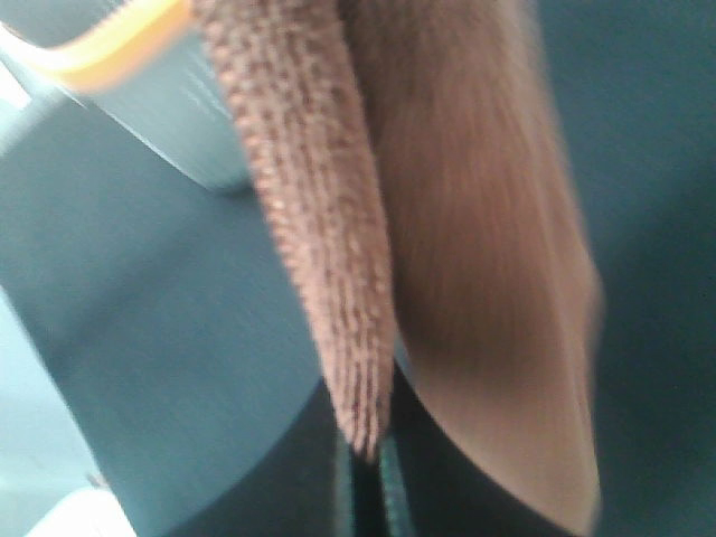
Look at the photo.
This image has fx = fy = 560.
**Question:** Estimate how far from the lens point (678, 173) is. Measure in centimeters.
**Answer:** It's roughly 39.8 cm from the lens.

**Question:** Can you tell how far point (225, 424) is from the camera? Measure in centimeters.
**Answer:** Maybe 43.2 cm.

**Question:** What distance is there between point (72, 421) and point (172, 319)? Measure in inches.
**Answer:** About 4.7 in.

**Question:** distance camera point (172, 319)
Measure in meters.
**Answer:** Close to 0.487 m.

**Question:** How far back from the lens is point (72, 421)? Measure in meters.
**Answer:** Point (72, 421) sits about 0.480 m away.

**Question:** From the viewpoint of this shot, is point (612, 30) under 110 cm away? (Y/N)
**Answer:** Y

